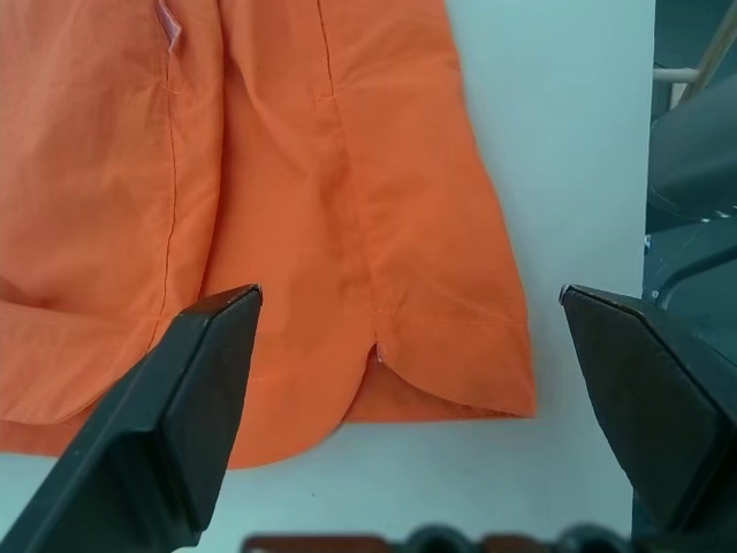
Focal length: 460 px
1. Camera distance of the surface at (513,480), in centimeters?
~12.9 cm
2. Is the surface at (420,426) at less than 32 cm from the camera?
yes
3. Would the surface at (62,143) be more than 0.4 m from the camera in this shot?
no
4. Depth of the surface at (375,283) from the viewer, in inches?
~6.0 in
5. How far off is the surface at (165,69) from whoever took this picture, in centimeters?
~20.3 cm
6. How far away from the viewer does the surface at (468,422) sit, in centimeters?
~14.0 cm
